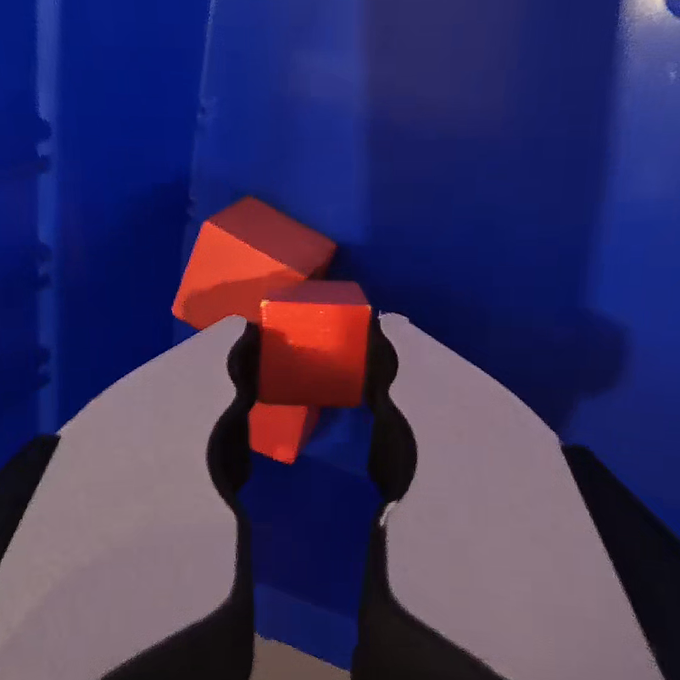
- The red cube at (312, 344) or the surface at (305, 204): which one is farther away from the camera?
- the surface at (305, 204)
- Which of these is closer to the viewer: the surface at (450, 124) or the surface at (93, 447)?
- the surface at (93, 447)
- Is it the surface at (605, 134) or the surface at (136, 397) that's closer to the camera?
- the surface at (136, 397)
